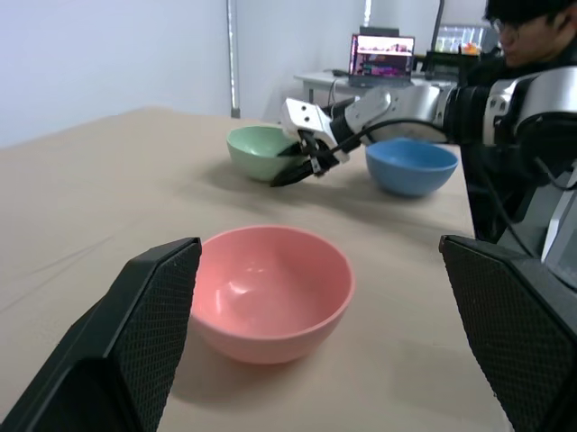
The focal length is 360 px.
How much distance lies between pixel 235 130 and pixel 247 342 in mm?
402

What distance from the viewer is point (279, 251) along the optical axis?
0.322 m

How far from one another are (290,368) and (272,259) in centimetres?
9.9

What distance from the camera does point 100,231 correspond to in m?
0.410

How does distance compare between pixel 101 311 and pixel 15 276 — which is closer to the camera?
pixel 101 311

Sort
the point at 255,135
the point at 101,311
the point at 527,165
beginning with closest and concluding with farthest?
1. the point at 101,311
2. the point at 527,165
3. the point at 255,135

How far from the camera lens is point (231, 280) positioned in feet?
1.012

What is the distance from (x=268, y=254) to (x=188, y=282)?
232 millimetres

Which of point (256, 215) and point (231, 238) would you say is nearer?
point (231, 238)

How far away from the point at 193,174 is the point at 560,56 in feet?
3.142

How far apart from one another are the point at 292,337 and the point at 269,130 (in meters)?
0.412

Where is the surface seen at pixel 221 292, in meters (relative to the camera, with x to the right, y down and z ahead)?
(-0.056, 0.063, 0.297)

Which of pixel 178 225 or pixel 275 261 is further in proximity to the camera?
pixel 178 225

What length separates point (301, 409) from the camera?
226mm

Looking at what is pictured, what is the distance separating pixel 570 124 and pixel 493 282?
33.2 centimetres

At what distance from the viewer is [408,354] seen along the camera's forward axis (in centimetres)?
26.6

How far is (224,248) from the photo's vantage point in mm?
306

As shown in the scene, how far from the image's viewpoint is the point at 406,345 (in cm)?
27.3

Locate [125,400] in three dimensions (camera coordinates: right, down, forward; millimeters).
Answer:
(-28, 32, 60)

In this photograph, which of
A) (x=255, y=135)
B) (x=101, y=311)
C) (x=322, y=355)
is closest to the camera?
(x=101, y=311)

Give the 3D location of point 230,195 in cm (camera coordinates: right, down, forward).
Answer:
(-8.0, -3.0, 49.1)

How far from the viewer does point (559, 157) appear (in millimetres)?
338

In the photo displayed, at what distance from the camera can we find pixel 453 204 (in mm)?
486
